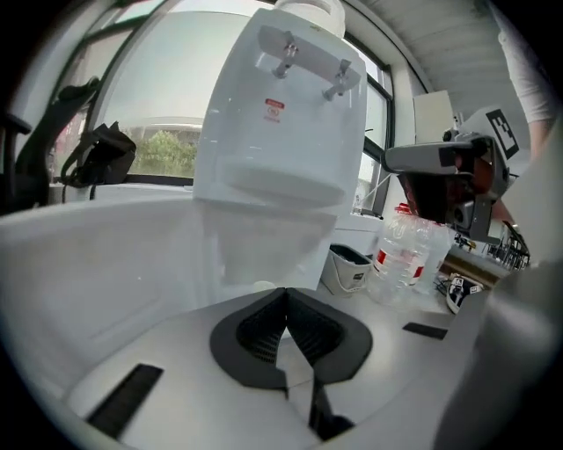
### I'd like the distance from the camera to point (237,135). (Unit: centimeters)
Looks like 17.5 cm.

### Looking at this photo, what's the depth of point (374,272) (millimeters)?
Looks like 601 mm.

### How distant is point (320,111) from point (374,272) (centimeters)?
Estimated: 74.6 cm.

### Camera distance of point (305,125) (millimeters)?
Close to 211 mm.

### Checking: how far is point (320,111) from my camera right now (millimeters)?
211 mm.

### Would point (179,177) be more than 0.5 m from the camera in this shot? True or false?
True

